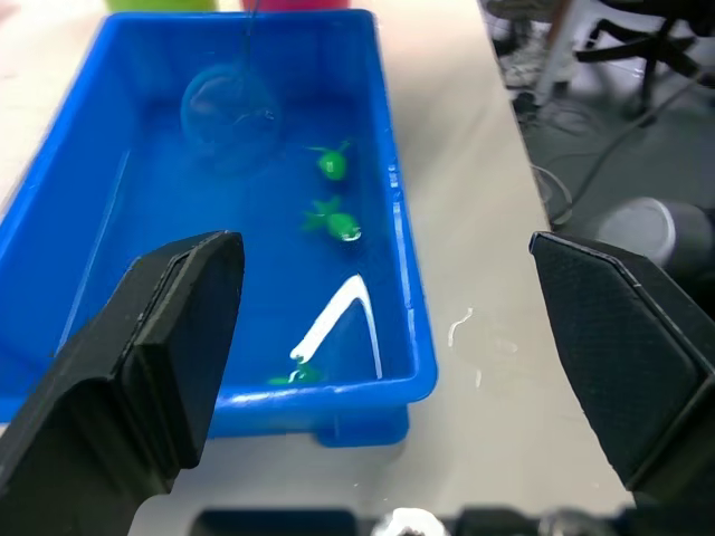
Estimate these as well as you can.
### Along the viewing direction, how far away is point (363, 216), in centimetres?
Point (363, 216) sits about 25.5 cm away.

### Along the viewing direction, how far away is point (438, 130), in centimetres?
Point (438, 130) sits about 33.1 cm away.

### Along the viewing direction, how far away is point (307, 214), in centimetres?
Point (307, 214) sits about 25.9 cm away.

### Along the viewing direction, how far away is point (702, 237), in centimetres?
Point (702, 237) sits about 34.5 cm away.

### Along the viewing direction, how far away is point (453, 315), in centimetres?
Point (453, 315) sits about 23.1 cm away.

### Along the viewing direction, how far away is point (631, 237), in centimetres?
Point (631, 237) sits about 37.0 cm away.

